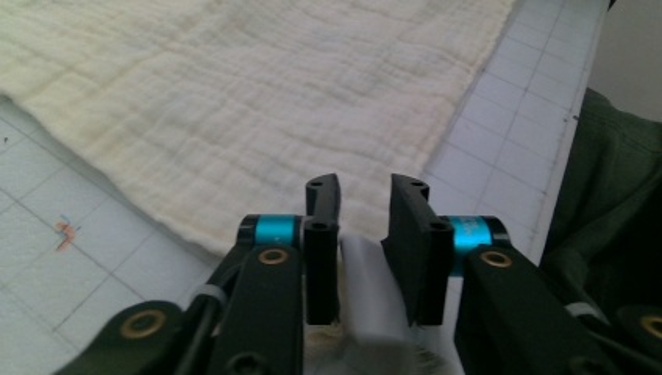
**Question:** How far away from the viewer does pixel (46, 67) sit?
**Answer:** roughly 0.156 m

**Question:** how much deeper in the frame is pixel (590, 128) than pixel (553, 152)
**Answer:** roughly 0.119 m

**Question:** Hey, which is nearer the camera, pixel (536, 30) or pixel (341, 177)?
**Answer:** pixel (341, 177)

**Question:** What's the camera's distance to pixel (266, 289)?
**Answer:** roughly 0.061 m

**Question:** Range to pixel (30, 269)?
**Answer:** roughly 0.110 m

